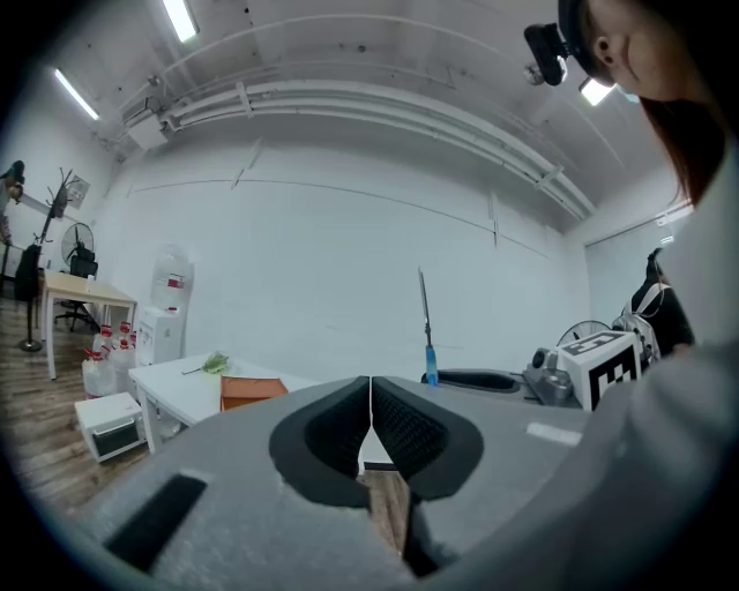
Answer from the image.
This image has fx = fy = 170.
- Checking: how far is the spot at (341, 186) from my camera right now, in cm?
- 130.9 cm
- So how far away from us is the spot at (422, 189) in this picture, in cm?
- 137.7 cm
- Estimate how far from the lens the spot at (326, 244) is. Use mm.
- 1230 mm
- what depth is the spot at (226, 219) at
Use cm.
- 119.1 cm
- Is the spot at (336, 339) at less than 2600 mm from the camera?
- Yes
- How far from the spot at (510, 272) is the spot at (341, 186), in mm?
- 1688 mm
